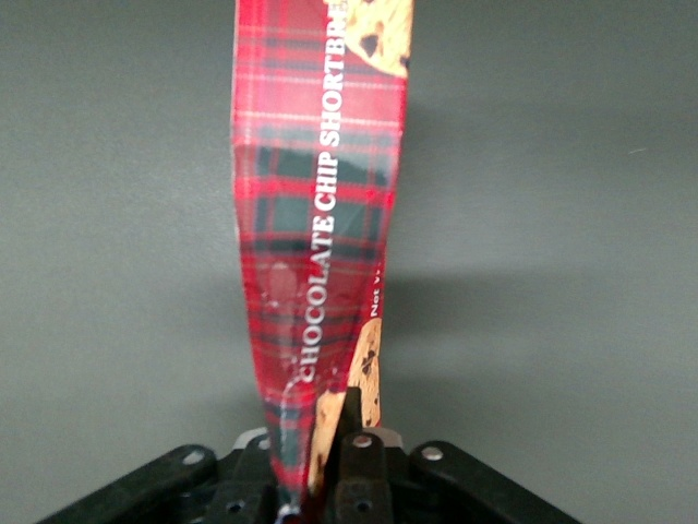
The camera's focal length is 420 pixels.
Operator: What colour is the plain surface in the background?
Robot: grey
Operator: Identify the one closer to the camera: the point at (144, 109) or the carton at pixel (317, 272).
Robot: The carton at pixel (317, 272)
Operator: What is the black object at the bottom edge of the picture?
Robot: a robot gripper
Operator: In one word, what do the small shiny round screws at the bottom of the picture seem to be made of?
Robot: metal
